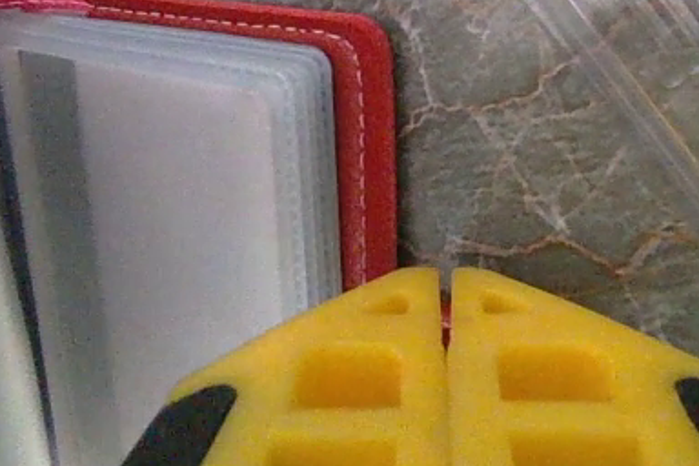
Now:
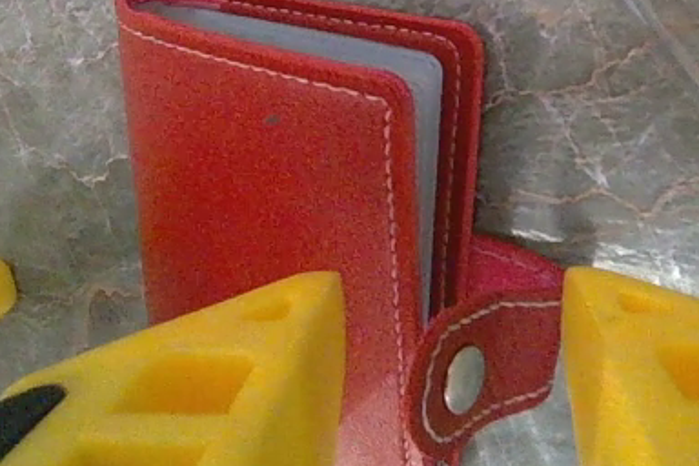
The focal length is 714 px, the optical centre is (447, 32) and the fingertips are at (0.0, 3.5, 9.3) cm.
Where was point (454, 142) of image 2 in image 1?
[358, 162]
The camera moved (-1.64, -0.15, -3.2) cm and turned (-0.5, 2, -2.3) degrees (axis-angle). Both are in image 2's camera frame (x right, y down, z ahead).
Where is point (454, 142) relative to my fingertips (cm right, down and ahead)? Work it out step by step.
Same point in image 1: (358, 162)
Lens distortion: small
Without the rotation = (358, 162) rotated by (0.5, -2, 2.3) degrees = (328, 152)
Shift in x = 328 − 454 = -126 px
Pixels from centre = 328 − 447 = -119 px
Depth = (focal length × move right − pixels from centre × move ahead) / shift = (714 × (-1.64) − (-119) × (-3.2)) / (-126) = (-1170.96 − 380.8) / (-126) = -1551.76 / (-126) = 12.3 cm
Right of the camera = (x − centre x) × depth / focal length = (454 − 447) × 12.3 / 714 = 0.1 cm
Down from the camera = (y − centre y) × depth / focal length = (142 − 32) × 12.3 / 714 = 1.9 cm
From the fingertips = (right, down, depth) − fingertips = (0.1, 1.9, 12.3) − (0.0, 3.5, 9.3) = (0.1, -1.6, 3.0) cm
Between the fingers? no
